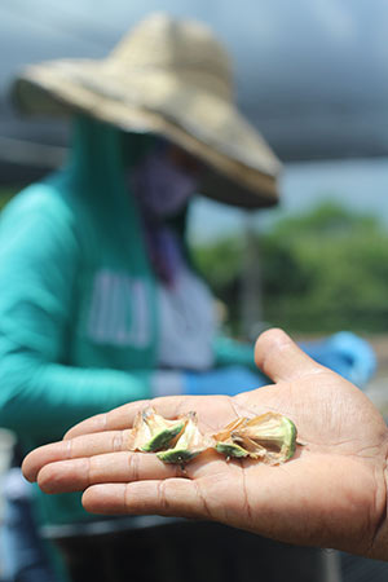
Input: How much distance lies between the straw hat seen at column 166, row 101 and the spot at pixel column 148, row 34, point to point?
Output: Looks like 5.5 in.
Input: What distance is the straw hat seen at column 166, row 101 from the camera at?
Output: Looks like 44.6 in.
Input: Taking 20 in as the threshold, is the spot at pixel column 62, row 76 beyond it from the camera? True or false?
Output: True
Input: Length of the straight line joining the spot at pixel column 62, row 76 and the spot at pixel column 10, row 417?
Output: Roughly 20.5 in.
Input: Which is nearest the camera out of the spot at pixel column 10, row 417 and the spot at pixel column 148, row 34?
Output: The spot at pixel column 10, row 417 sits closer.
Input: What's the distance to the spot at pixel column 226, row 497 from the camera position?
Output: Maybe 26.5 in.
